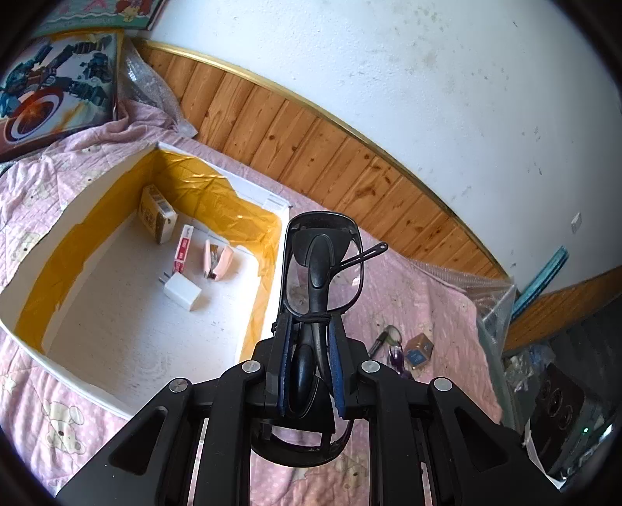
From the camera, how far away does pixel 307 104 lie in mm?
506

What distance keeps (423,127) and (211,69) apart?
22.64 inches

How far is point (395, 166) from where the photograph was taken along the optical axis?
23.20 inches

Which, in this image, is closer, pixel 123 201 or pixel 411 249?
pixel 123 201

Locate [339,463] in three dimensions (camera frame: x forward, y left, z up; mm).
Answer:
(224, -40, -264)

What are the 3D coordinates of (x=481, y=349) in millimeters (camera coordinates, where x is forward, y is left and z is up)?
(670, -640, -336)

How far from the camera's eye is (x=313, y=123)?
21.16 inches

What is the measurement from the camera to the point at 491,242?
713 millimetres

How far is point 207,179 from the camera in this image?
307 millimetres

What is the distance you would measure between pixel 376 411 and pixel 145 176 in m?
0.375

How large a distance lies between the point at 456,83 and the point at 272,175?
0.585 meters

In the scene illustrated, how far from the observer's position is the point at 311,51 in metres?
0.417

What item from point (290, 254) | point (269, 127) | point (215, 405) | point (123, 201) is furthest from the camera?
point (269, 127)

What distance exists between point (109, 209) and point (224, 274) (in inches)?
7.53

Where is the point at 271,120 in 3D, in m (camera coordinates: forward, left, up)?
(0.536, 0.093, 0.351)

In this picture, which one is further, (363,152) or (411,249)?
(411,249)

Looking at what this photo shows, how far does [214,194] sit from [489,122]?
0.736 meters

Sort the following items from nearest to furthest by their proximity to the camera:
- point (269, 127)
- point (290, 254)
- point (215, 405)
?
point (215, 405)
point (290, 254)
point (269, 127)

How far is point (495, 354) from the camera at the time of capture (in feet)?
2.388

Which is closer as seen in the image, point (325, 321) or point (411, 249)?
point (325, 321)

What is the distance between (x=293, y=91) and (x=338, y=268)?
1.808ft

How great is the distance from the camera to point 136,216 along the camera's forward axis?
0.993 ft

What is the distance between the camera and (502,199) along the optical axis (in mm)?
601
